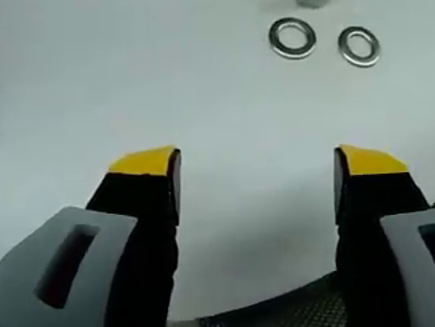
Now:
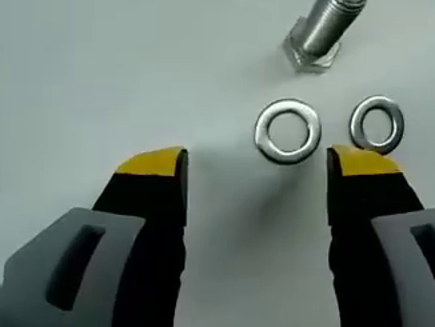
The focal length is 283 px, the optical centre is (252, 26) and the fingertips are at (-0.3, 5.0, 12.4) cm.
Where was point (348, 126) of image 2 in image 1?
[337, 40]
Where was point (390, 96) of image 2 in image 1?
[370, 29]
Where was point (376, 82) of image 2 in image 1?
[360, 18]
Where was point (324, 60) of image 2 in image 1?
out of view
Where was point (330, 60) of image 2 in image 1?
out of view
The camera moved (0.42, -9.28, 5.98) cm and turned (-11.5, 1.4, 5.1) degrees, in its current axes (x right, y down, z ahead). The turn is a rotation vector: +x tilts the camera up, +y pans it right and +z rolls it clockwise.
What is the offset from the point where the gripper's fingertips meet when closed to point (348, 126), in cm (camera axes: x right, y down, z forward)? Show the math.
Same point in image 1: (337, 40)
Lens distortion: significant, but it mostly cancels in the depth
Corrected for the turn = (337, 40) rotated by (11.5, -1.4, -5.1) degrees = (329, -24)
Parallax in y = -24 - 126 = -150 px
Pixels from centre = -24 - 26 = -50 px
Depth = (focal length * move down - pixels from centre * move ahead) / parallax = (283 * (-9.28) - (-50) * 5.98) / (-150) = (-2626.24 - (-299)) / (-150) = -2327.24 / (-150) = 15.5 cm
Right of the camera ≈ 5.8 cm
Down from the camera ≈ 6.0 cm
Offset = (right, down, depth) - fingertips = (5.8, 6.0, 15.5) - (-0.3, 5.0, 12.4) = (6.1, 1.0, 3.1) cm
Would closing now pinch that exact spot? no
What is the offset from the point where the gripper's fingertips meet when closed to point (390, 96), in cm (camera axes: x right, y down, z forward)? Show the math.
Same point in image 1: (370, 29)
Lens distortion: significant, but it mostly cancels in the depth
Corrected for the turn = (370, 29) rotated by (11.5, -1.4, -5.1) degrees = (362, -39)
Parallax in y = -39 - 96 = -135 px
Pixels from centre = -39 - 26 = -65 px
Depth = (focal length * move down - pixels from centre * move ahead) / parallax = (283 * (-9.28) - (-65) * 5.98) / (-135) = (-2626.24 - (-388.7)) / (-135) = -2237.54 / (-135) = 16.6 cm
Right of the camera ≈ 9.1 cm
Down from the camera ≈ 4.6 cm
Offset = (right, down, depth) - fingertips = (9.1, 4.6, 16.6) - (-0.3, 5.0, 12.4) = (9.4, -0.4, 4.2) cm
Would closing now pinch that exact spot? no
